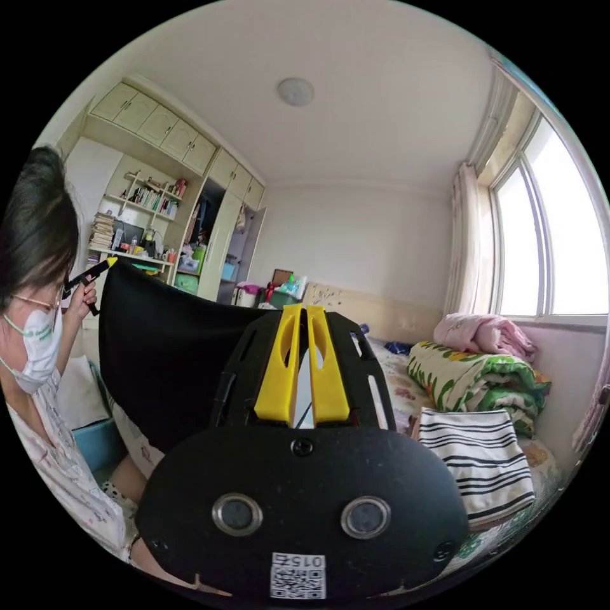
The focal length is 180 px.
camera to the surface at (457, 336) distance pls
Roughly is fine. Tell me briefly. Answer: The distance between the lens and the surface at (457, 336) is 1.16 meters.
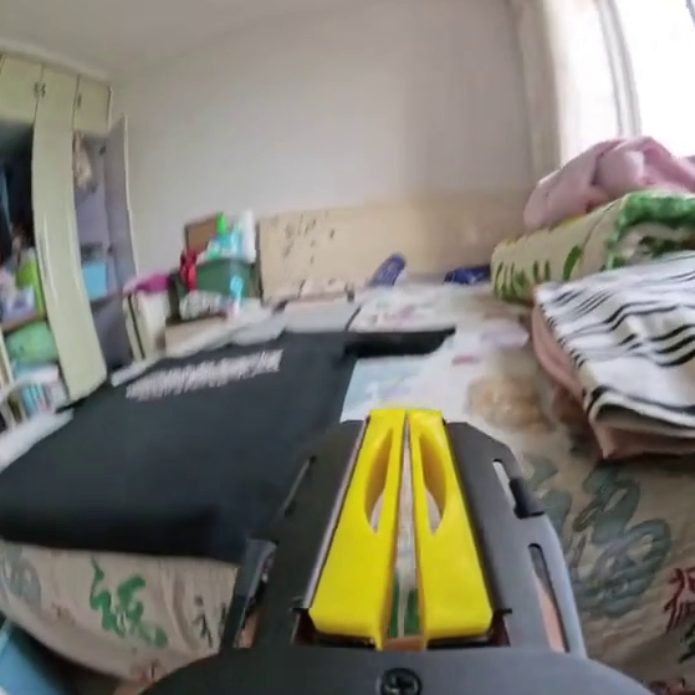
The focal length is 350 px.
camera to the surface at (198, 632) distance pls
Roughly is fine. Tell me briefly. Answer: The distance between the lens and the surface at (198, 632) is 0.33 meters.
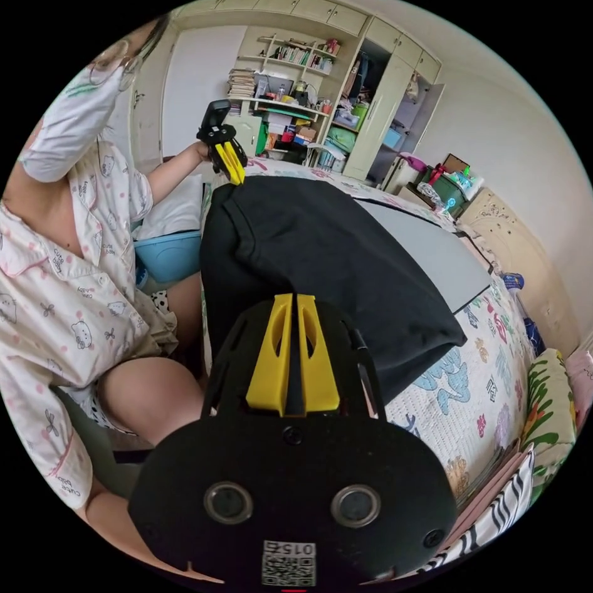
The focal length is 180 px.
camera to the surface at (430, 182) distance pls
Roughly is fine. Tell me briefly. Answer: The distance between the lens and the surface at (430, 182) is 1.96 meters.
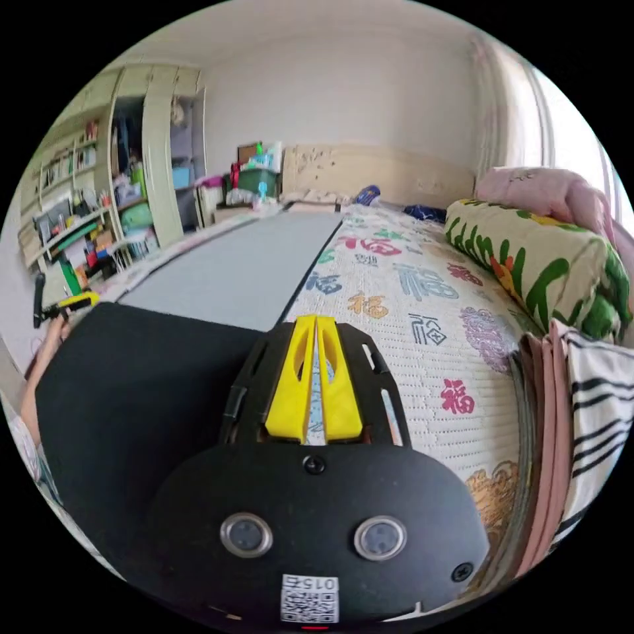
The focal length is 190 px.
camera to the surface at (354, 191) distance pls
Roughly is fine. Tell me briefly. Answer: The distance between the lens and the surface at (354, 191) is 2.25 meters.
